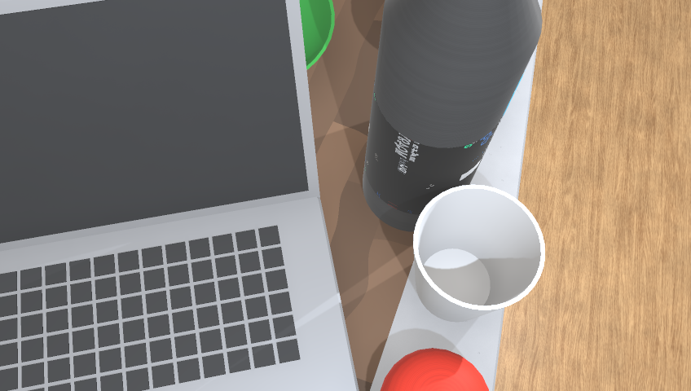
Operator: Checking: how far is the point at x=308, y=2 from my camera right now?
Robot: 638 mm
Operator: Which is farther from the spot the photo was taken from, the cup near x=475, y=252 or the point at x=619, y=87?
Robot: the point at x=619, y=87
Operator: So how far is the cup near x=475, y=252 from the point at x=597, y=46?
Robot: 1193 mm
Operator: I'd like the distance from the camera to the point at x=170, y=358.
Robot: 508 mm
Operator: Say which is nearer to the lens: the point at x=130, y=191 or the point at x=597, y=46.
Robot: the point at x=130, y=191
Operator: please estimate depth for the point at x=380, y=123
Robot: 444 mm
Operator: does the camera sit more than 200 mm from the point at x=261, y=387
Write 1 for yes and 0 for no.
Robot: 1
